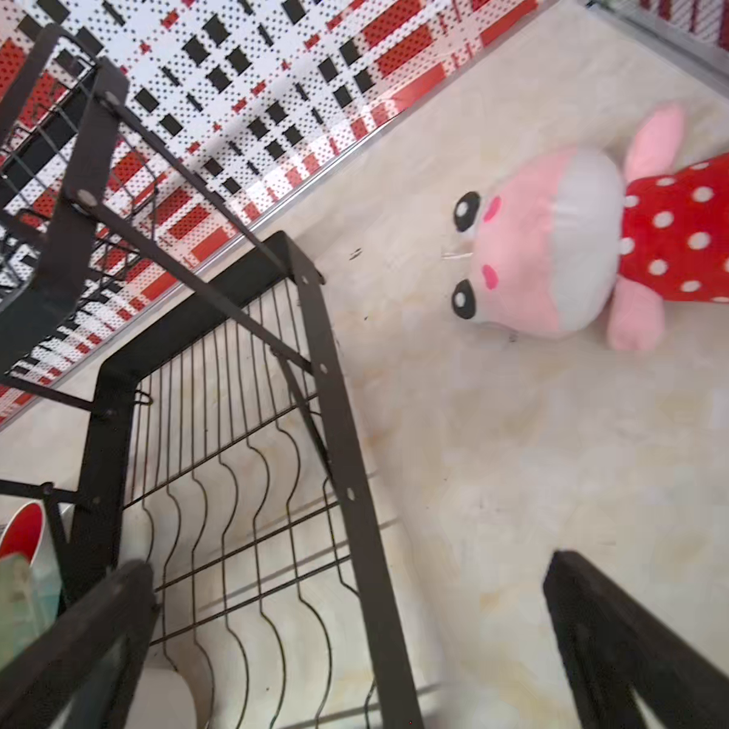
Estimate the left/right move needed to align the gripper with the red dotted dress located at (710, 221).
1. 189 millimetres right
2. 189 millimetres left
1. 189 millimetres right
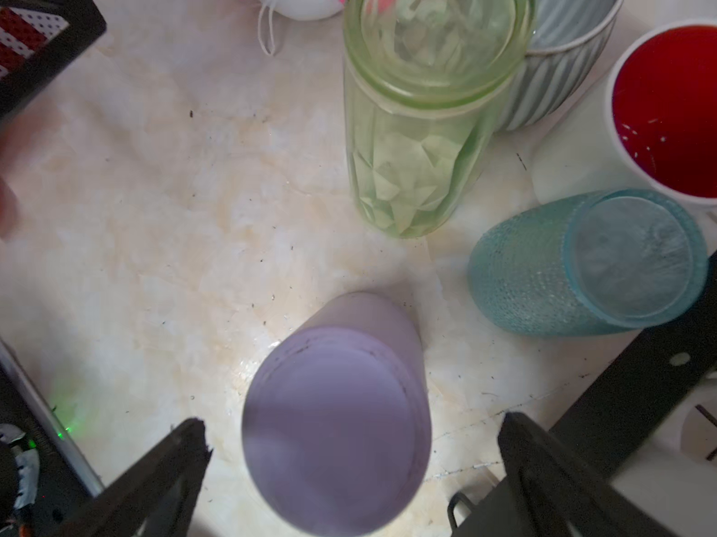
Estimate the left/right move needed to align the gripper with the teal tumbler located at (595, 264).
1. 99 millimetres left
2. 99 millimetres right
2. 99 millimetres right
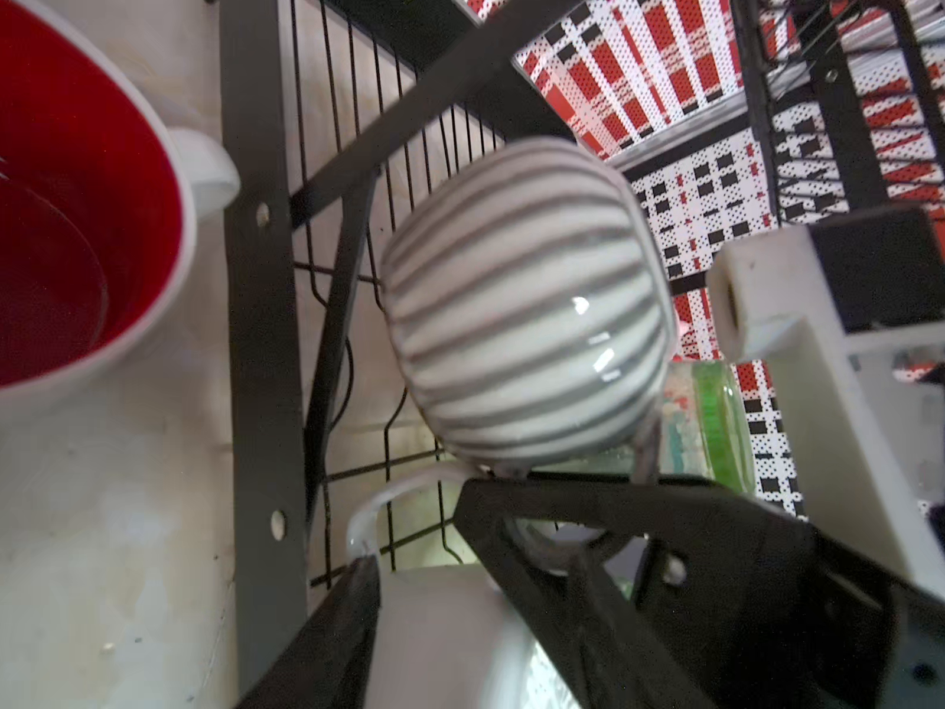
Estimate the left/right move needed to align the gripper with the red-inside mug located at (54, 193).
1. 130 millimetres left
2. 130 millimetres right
1. 130 millimetres left
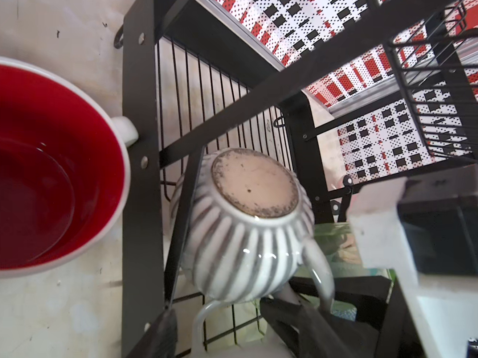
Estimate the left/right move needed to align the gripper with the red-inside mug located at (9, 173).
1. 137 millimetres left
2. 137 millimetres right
1. 137 millimetres left
